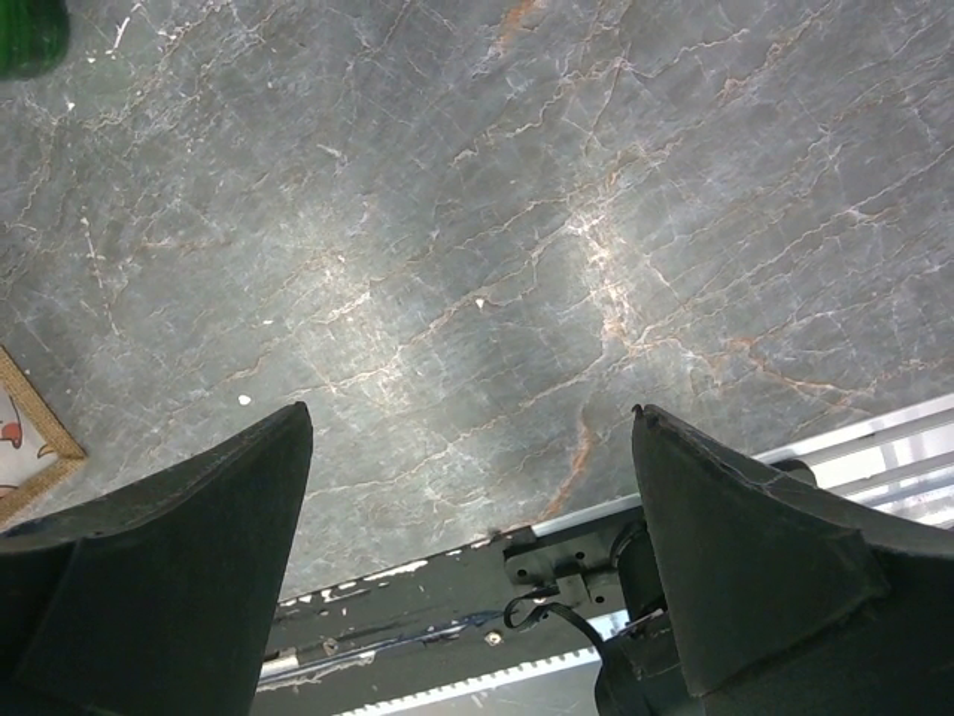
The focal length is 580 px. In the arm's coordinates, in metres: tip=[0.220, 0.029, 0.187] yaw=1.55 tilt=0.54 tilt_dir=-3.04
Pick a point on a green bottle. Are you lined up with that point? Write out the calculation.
Green bottle: at (35, 26)
Spot straight below the gripper: (495, 276)
Error right in the picture ≈ -0.207 m
Error up in the picture ≈ 0.119 m
Picture right, in the arm's axes = (cos(yaw), sin(yaw)) = (cos(1.55), sin(1.55)) = (0.021, 1.000)
Picture up, in the arm's axes = (-sin(yaw), cos(yaw)) = (-1.000, 0.021)
Move = error right * picture right + error up * picture up = -0.207 * (0.021, 1.000) + 0.119 * (-1.000, 0.021) = (-0.123, -0.205) m
New position = tip + move = (0.220, 0.029) + (-0.123, -0.205) = (0.097, -0.176) m
Length of the move = sqrt((-0.123)^2 + (-0.205)^2) = 0.239 m
Lined up (within 0.02 m)? 0.239 >= 0.02, so no
